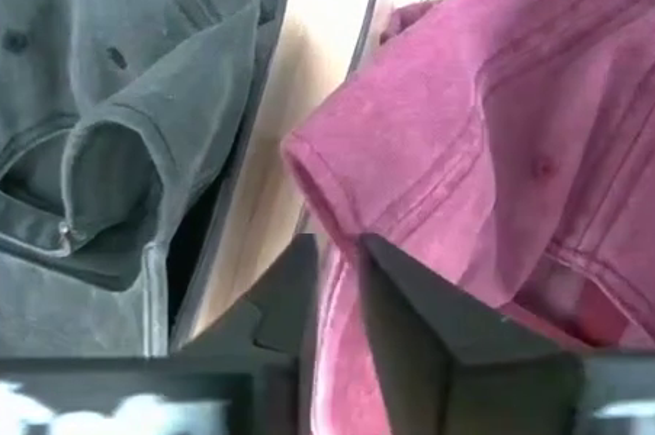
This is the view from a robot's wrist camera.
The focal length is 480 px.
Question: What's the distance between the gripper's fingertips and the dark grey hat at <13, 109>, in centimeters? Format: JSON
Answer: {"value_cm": 15.7}

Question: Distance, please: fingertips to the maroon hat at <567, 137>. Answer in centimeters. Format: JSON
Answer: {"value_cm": 8.1}

